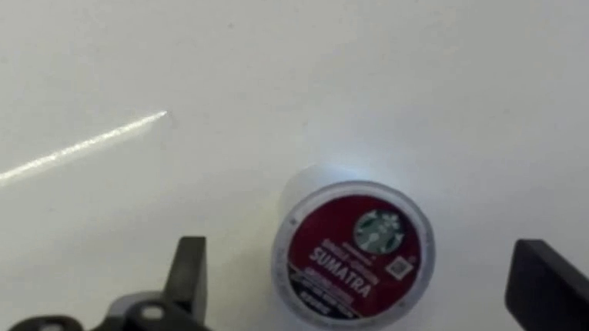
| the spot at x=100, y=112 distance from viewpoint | 19 centimeters. |
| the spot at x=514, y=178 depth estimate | 22 centimeters. |
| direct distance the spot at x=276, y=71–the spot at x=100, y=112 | 6 centimeters. |
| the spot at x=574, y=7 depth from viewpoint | 20 centimeters. |
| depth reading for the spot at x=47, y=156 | 19 centimeters. |
